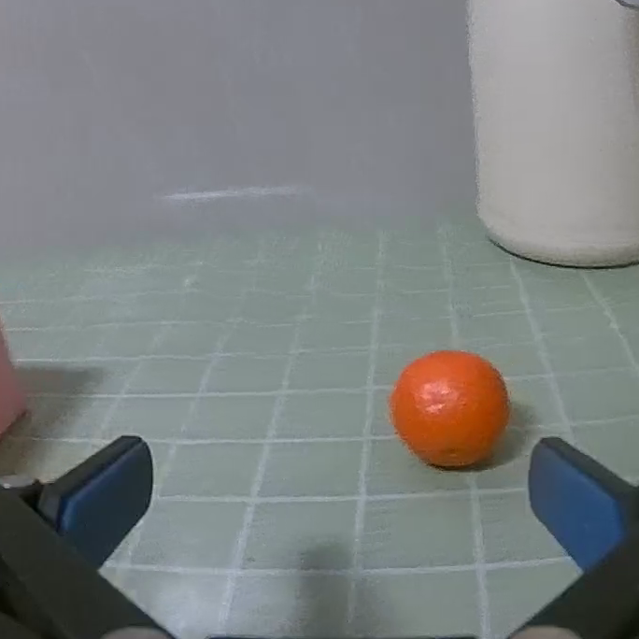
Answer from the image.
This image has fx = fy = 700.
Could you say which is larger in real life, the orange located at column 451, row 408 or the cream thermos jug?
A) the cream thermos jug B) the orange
A
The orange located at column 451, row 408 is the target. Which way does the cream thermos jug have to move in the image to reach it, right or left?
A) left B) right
A
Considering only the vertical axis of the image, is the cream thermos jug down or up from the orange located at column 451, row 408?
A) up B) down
A
